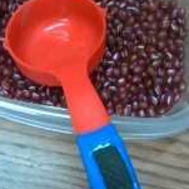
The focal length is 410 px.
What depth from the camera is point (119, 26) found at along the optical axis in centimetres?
29.0

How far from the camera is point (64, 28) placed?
0.917ft

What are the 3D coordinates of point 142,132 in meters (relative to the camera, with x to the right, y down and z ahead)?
(0.026, 0.021, 0.238)

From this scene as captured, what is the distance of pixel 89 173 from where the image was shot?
21.0 cm

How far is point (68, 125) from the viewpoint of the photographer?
0.769 ft

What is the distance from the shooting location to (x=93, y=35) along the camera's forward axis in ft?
0.88

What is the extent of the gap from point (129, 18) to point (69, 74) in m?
0.08

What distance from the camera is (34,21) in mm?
276

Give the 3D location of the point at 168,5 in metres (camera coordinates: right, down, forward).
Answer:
(0.050, -0.061, 0.287)

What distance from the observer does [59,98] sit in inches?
10.33

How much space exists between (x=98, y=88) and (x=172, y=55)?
53 mm

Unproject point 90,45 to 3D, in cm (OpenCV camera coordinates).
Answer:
(-0.3, -3.2, 26.6)

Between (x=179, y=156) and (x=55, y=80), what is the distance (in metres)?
0.12

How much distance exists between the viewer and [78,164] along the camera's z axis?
29.8cm

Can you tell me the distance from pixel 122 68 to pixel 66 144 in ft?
0.23

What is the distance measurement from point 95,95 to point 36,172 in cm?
9.7

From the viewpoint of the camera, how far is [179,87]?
10.73 inches
